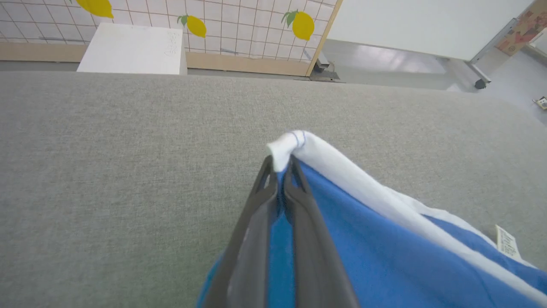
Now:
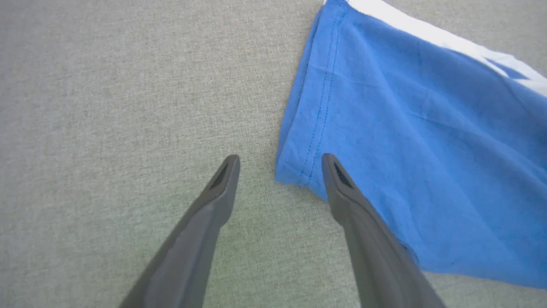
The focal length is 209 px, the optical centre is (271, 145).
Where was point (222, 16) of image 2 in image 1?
[166, 160]
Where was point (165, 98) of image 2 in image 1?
[66, 269]
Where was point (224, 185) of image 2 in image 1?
moved
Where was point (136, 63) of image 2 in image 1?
[44, 214]
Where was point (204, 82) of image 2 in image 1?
[123, 246]
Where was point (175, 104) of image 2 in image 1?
[77, 279]
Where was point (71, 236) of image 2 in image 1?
out of view
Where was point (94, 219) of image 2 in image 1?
out of view
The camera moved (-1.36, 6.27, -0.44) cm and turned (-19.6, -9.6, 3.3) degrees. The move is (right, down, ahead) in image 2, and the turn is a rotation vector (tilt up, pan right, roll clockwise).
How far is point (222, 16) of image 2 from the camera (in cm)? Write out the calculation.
Same point in image 1: (166, 160)
Lens distortion: small
With the camera's turn undone = (166, 160) rotated by (19.6, 9.6, -3.3) degrees = (204, 93)
Parallax in y = 93 - 16 = 77 px
Pixels from centre = 93 - 145 = -52 px
Depth = (focal length · move down - pixels from centre · move ahead) / parallax = (209 · 6.27 - (-52) · (-0.44)) / 77 = (1310.43 - 22.88) / 77 = 1287.55 / 77 = 16.7 cm
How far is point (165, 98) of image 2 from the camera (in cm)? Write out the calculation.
Same point in image 1: (66, 269)
Lens distortion: too large to triangulate
Depth ≈ 14.3 cm
